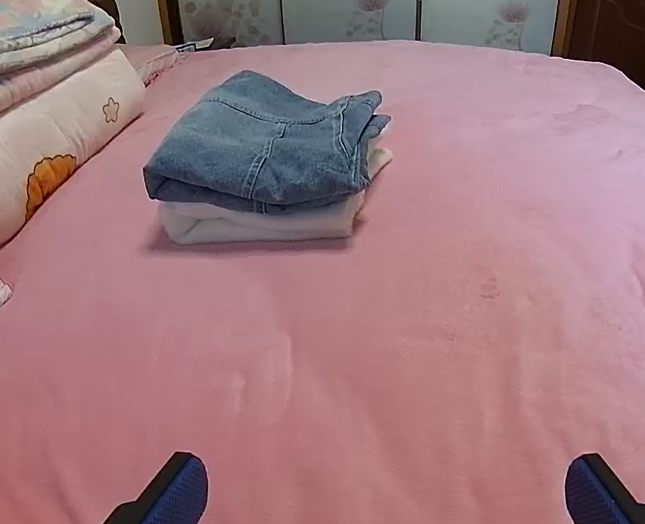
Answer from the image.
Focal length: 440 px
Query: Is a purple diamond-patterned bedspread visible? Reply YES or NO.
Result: NO
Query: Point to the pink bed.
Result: x=455, y=351
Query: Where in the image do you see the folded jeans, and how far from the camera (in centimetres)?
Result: x=264, y=149, 51.3 cm
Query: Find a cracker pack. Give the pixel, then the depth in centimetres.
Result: This image doesn't seem to have a cracker pack in it.
